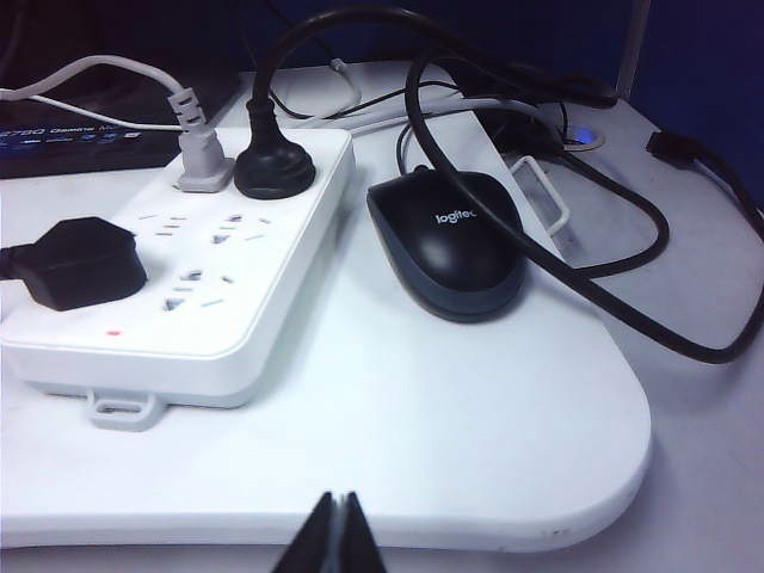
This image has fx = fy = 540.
To separate the black mouse from the white power strip by inserting the gripper between them, on which side of the white power strip does it enter in the image, left or right?
right
To measure how far the white power strip is from the gripper, holding the tape's zero end at the white power strip, which way would the tape run as seen from the camera, left or right?
right
